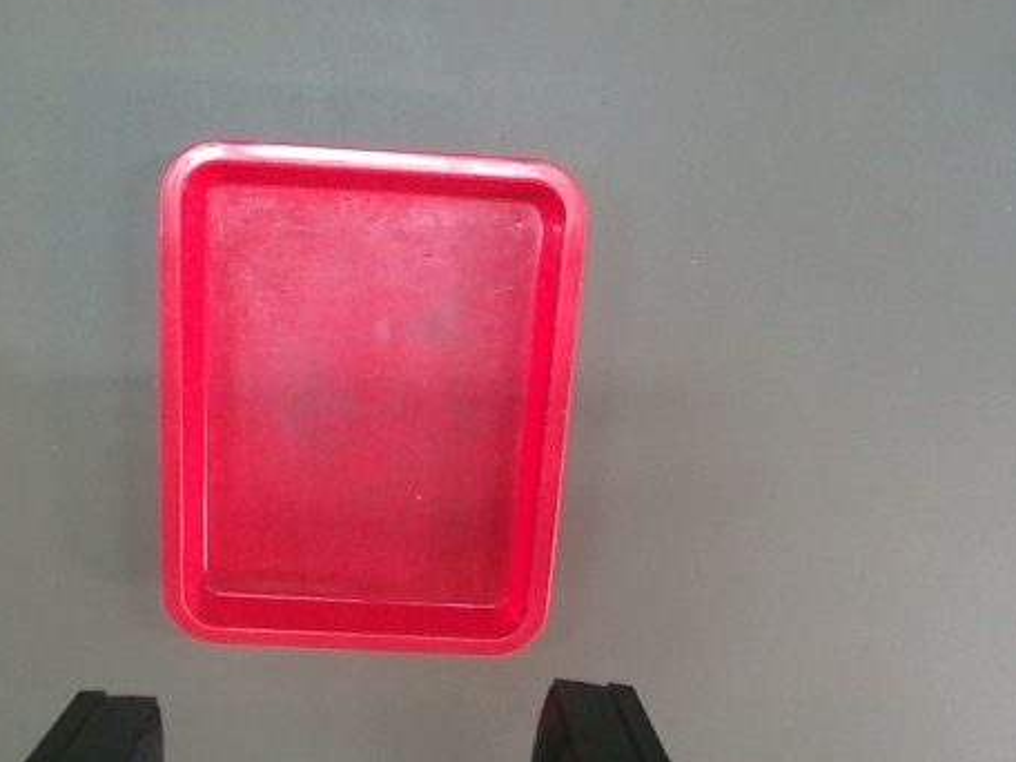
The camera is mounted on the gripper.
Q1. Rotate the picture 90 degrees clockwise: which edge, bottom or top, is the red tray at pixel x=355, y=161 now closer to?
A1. top

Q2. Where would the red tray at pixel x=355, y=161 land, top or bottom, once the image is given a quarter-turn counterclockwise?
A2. bottom

